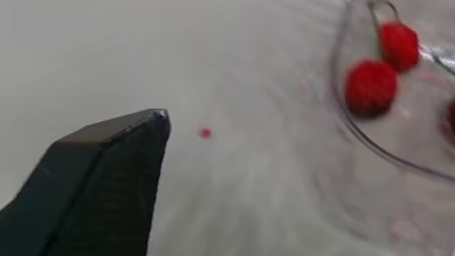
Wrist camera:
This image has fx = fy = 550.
Question: How broad is the cherry at pixel 373,82 in inches?
Answer: 1.1 in.

Question: How much distance separates the camera from the cherry at pixel 373,82 in inches?
Answer: 11.4 in.

